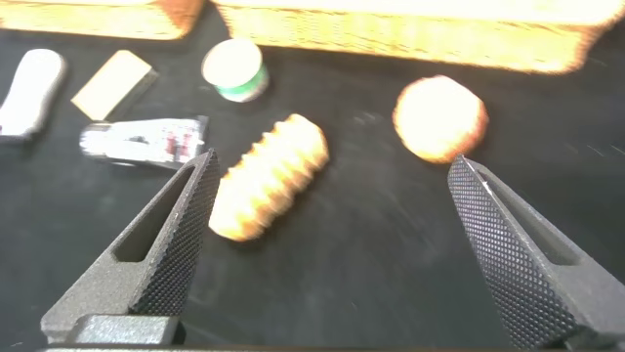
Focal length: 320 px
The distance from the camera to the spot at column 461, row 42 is 31.5 cm.
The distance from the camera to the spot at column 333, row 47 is 37.9 cm.
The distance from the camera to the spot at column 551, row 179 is 28.0 cm.
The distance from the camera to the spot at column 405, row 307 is 27.2 cm.
